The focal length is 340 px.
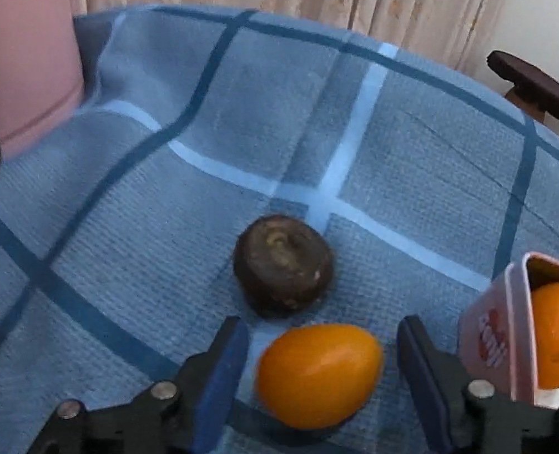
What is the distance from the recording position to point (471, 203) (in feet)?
0.548

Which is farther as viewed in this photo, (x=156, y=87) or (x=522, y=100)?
(x=522, y=100)

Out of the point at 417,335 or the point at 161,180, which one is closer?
the point at 417,335

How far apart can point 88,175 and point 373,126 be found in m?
0.160

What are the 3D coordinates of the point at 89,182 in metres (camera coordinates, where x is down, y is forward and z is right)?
(-0.024, 0.160, -0.102)

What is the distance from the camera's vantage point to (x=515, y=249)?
16.1 centimetres

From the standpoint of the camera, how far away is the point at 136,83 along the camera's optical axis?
207 millimetres

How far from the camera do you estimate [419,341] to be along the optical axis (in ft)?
0.294

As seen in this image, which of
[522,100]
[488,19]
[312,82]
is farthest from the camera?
[488,19]

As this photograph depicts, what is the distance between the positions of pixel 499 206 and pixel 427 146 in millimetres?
55

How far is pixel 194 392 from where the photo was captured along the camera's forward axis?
0.250 ft

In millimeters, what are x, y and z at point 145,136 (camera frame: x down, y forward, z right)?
(-51, 179, -77)

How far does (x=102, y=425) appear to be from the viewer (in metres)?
0.064

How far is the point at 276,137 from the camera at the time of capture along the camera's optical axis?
0.191 metres

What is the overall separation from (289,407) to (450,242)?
0.122m

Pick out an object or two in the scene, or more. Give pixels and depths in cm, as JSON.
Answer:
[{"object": "pink tin", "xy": [519, 331], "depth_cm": 8.9}, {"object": "blue checked cloth", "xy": [386, 170], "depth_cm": 17.6}, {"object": "oval orange fruit", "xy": [319, 376], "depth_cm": 9.1}, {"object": "dark brown round fruit", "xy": [283, 266], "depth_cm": 12.5}]

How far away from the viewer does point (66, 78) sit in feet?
0.667

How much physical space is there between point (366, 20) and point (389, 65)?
126.4cm
